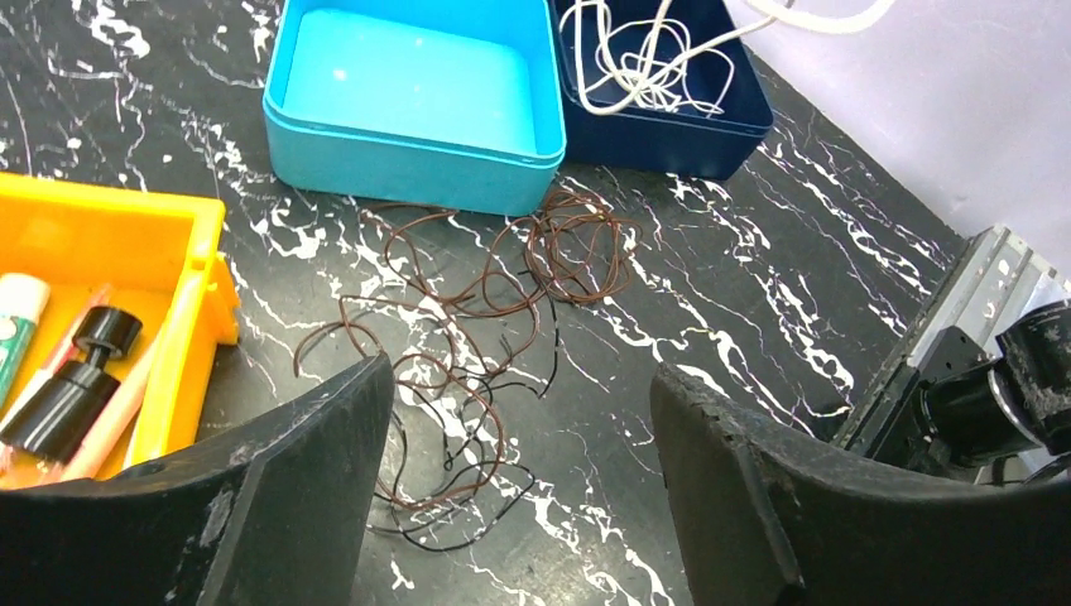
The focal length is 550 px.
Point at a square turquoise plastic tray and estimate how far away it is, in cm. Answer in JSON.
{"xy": [414, 97], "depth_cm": 41.3}
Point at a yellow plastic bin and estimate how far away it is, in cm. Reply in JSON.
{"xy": [91, 236], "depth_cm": 24.6}
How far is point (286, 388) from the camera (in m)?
0.290
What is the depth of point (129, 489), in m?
0.060
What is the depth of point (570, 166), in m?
0.431
